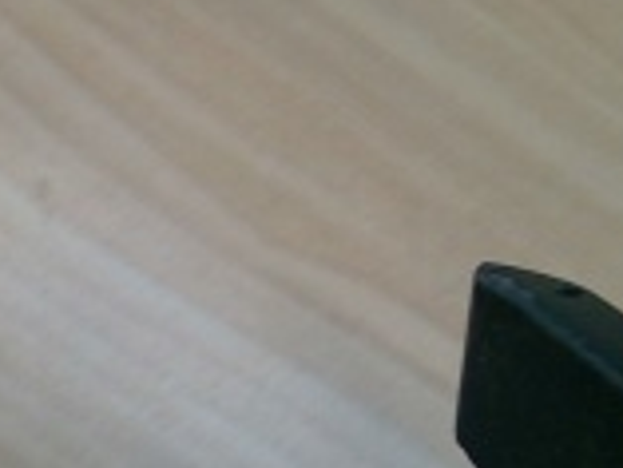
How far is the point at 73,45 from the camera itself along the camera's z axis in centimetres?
16.5

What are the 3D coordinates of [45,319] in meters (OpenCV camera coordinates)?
(-0.043, 0.014, 0.135)

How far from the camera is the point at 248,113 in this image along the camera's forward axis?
0.564 feet

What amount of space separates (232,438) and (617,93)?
126 millimetres

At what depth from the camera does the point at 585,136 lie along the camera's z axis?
7.91 inches

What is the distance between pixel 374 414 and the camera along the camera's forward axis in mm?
149

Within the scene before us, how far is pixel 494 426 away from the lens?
98mm

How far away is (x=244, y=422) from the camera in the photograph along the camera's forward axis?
139 millimetres

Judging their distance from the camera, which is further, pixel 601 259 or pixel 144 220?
pixel 601 259

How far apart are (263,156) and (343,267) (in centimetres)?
2.6

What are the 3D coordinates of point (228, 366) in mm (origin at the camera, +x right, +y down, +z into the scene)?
(-14, 22, 143)

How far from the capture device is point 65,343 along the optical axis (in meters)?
0.134

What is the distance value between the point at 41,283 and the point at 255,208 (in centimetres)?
4.3

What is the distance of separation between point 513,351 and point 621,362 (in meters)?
0.014

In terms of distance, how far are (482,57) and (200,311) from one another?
0.310 feet

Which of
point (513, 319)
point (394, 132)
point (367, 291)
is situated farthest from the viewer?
point (394, 132)

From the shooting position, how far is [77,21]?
169 millimetres

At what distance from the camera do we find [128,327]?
140 millimetres

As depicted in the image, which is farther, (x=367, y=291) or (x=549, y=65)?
(x=549, y=65)

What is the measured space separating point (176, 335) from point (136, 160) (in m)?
0.035

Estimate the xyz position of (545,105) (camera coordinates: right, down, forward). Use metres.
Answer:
(0.049, -0.028, 0.202)

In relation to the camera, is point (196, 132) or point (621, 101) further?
point (621, 101)

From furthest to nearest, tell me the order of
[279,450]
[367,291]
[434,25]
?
[434,25] → [367,291] → [279,450]
